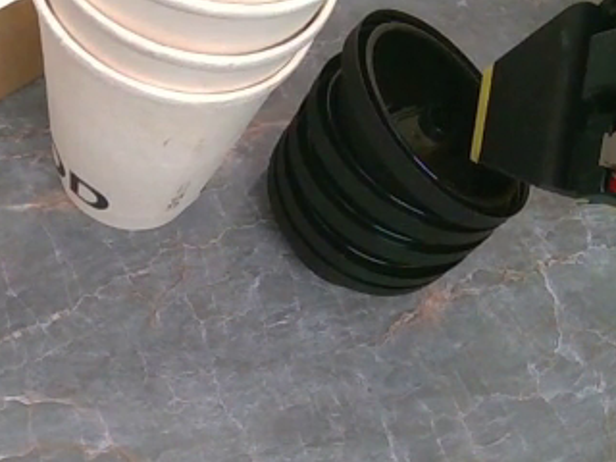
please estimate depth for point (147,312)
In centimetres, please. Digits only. 29.5
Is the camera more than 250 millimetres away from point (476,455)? Yes.
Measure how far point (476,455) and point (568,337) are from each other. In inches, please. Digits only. 3.0
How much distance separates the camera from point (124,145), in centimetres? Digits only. 24.0
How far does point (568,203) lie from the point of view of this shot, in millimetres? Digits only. 395
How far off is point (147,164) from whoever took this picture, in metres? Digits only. 0.251
